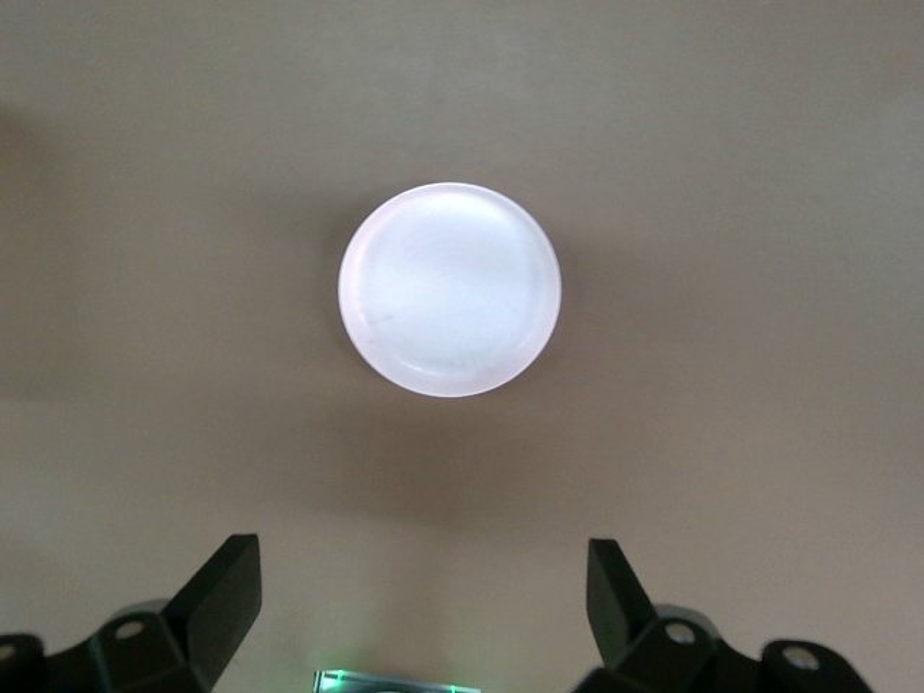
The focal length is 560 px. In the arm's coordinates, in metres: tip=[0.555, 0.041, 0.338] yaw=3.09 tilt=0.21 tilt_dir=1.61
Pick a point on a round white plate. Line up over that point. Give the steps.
Round white plate: at (451, 280)
Spot straight below the gripper: (441, 293)
Error right in the picture: about 0.008 m
Error up in the picture: about 0.011 m
Picture right, in the arm's axes = (cos(yaw), sin(yaw)) = (cos(3.09), sin(3.09)) = (-0.999, 0.052)
Picture up, in the arm's axes = (-sin(yaw), cos(yaw)) = (-0.052, -0.999)
Move = error right * picture right + error up * picture up = 0.008 * (-0.999, 0.052) + 0.011 * (-0.052, -0.999) = (-0.009, -0.011) m
Goal = tip + move = (0.555, 0.041) + (-0.009, -0.011) = (0.546, 0.030) m
Length of the move = sqrt((-0.009)^2 + (-0.011)^2) = 0.014 m
Lined up to begin with (within 0.02 m)? 0.014 < 0.02, so yes
